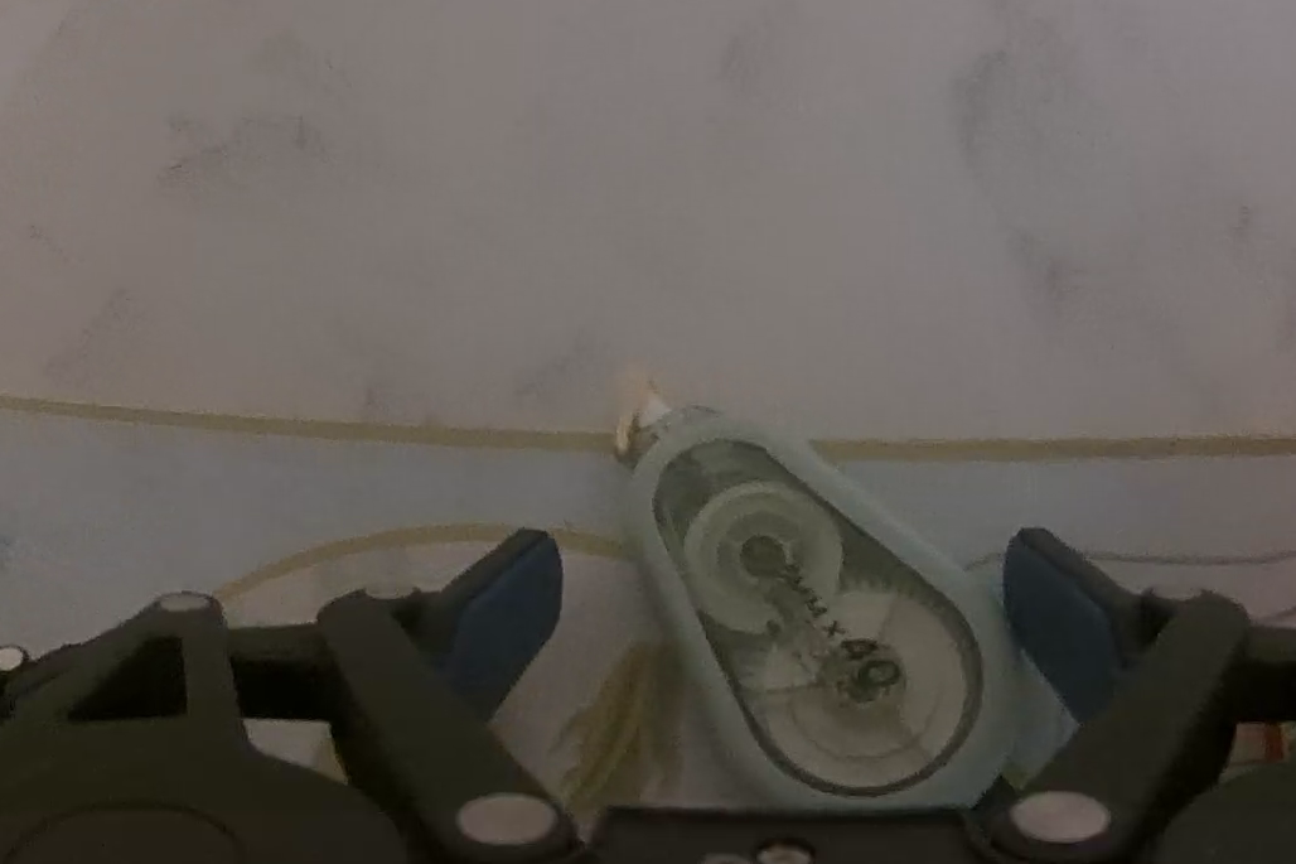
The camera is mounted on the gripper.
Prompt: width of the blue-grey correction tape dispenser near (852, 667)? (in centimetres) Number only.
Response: 4.6

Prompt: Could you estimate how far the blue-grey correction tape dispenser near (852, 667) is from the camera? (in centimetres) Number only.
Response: 14.2

